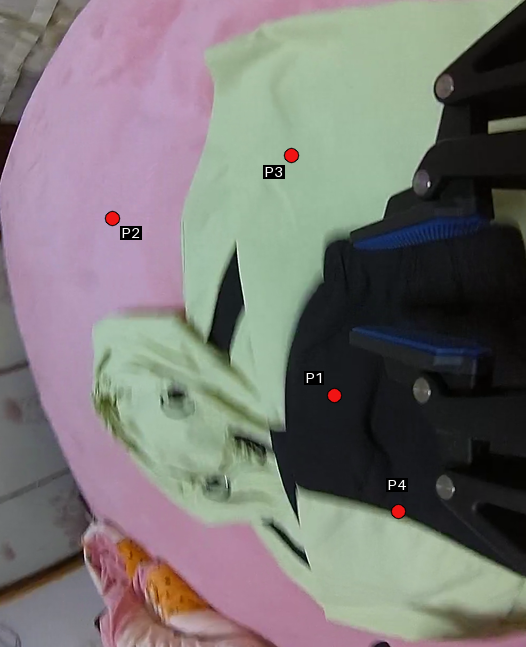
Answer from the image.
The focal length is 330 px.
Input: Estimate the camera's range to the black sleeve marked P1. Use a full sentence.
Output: The picture puts the black sleeve marked P1 at a depth of 19 cm.
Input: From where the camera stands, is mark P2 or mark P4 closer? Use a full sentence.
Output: In the comparison between mark P2 and mark P4, the closer to the camera is mark P4.
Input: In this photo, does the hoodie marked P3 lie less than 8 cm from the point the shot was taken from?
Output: No
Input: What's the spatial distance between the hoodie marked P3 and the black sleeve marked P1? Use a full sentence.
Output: The distance of the hoodie marked P3 from the black sleeve marked P1 is about 14 cm.
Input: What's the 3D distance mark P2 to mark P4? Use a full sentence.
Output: Taking depth into account, mark P2 and mark P4 are 39 cm apart.
